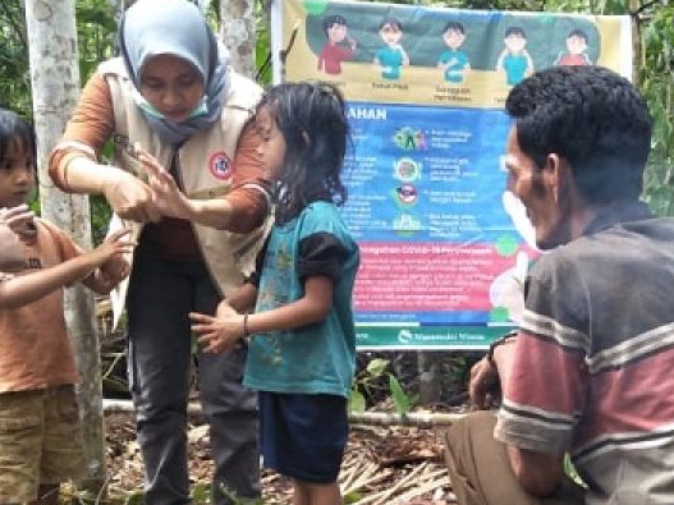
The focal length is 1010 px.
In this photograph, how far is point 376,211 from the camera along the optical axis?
5.53 meters

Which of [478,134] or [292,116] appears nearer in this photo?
[292,116]

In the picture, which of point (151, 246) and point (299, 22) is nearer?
point (151, 246)

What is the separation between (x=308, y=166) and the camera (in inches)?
142

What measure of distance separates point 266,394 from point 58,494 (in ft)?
3.48

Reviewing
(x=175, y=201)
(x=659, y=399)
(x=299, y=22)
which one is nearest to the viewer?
(x=659, y=399)

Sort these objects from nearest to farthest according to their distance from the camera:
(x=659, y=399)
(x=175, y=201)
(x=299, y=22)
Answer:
(x=659, y=399) → (x=175, y=201) → (x=299, y=22)

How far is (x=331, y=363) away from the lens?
11.6 ft

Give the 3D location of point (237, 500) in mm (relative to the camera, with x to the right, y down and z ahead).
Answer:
(-382, 974, 4057)

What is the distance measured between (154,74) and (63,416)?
124cm

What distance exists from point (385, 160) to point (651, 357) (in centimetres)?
341

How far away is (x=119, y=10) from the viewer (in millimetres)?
9828

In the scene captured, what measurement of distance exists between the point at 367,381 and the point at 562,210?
3.90 metres

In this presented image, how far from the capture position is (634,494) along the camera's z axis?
2.28m

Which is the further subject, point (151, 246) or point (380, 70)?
point (380, 70)

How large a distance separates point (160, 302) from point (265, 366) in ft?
1.97

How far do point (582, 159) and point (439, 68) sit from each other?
3.17 m

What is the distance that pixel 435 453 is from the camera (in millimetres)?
5106

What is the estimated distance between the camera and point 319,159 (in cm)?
361

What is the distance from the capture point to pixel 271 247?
363 cm

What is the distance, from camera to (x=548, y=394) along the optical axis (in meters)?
2.30

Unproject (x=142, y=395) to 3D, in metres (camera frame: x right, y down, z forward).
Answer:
(-0.72, 0.54, 3.96)

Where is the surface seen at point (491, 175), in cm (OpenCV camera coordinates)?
(87, -43, 562)
